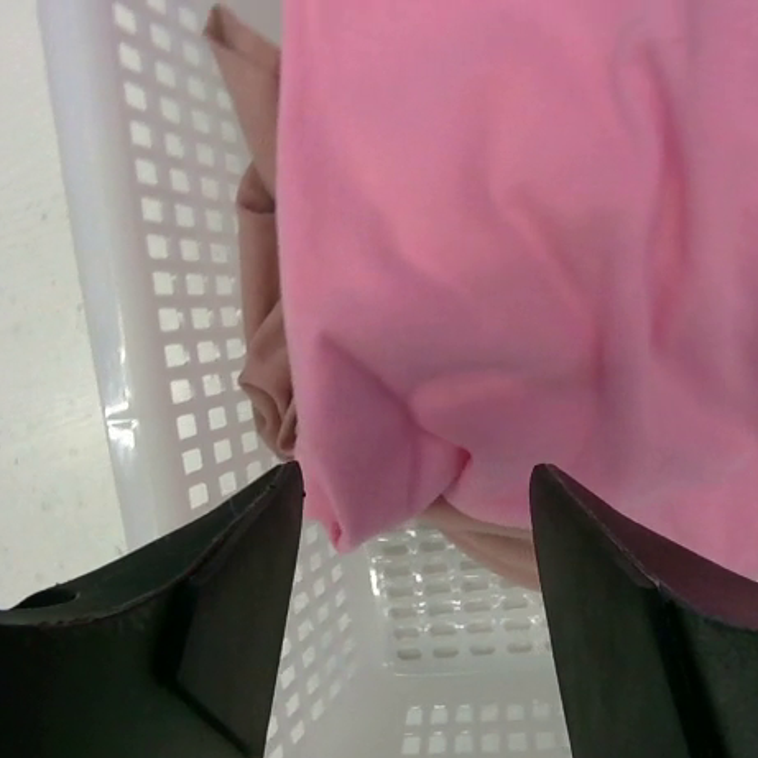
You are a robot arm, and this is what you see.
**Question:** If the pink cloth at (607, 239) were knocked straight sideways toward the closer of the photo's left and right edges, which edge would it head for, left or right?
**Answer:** Right

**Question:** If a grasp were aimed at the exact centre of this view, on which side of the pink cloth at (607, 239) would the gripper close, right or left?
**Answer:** Left

